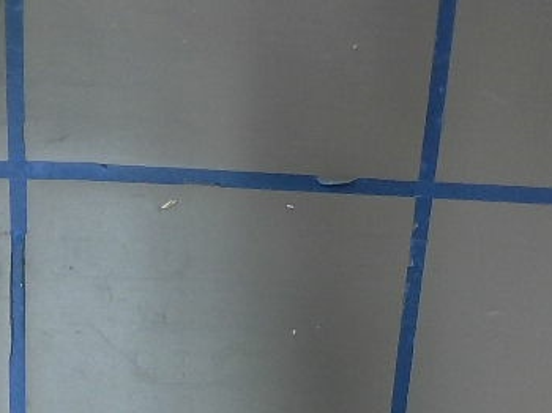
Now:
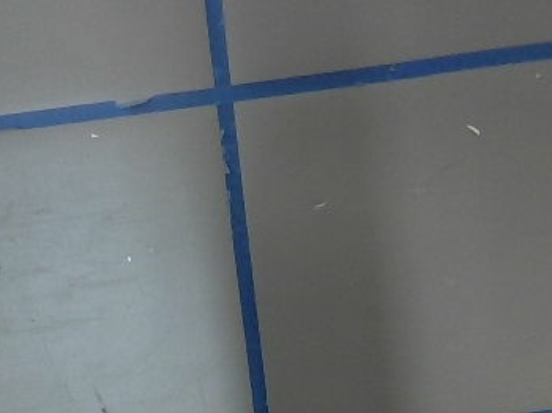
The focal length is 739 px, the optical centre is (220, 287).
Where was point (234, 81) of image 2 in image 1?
[438, 178]
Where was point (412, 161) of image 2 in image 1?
out of view
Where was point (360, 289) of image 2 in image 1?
[512, 401]
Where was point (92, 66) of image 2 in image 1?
[304, 139]
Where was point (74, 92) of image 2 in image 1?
[281, 160]
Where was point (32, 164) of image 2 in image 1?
[221, 222]
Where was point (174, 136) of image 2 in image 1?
[367, 221]
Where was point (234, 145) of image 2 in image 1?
[423, 240]
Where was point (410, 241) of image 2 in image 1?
out of view
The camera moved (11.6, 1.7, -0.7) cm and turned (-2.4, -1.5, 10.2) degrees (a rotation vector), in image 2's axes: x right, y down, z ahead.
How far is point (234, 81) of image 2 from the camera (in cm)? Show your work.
Match in image 1: (438, 178)
Lens distortion: small
Without the rotation = (438, 178) rotated by (2.4, 1.5, -10.2) degrees = (435, 106)
Shift in x = 435 - 234 = 201 px
Pixels from centre = 435 - 220 = 215 px
Depth = (focal length * move right - pixels from centre * move ahead) / shift = (739 * 11.6 - 215 * (-0.7)) / 201 = (8572.4 - (-150.5)) / 201 = 8722.9 / 201 = 43.4 cm
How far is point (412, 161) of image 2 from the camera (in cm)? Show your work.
Match in image 1: out of view, so can't triangulate
Estimated depth: about 44.8 cm
